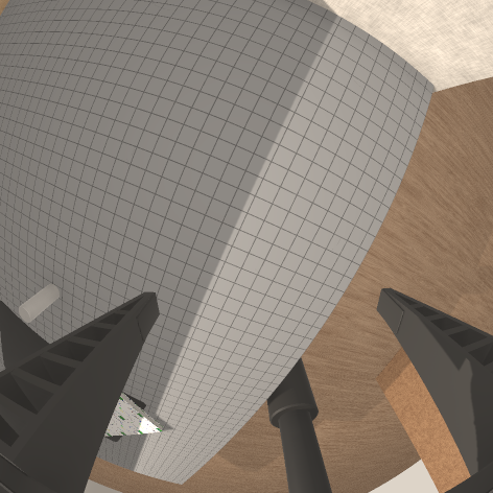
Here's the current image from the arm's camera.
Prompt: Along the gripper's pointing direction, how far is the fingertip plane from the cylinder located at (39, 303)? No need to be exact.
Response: approx. 11 cm

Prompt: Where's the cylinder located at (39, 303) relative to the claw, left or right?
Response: left

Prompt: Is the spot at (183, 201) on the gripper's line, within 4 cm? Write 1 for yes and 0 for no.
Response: 0

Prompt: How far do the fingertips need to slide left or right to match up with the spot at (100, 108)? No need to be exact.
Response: 19 cm to the left

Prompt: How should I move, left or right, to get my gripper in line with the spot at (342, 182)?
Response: right

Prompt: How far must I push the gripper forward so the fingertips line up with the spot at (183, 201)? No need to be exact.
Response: approx. 17 cm

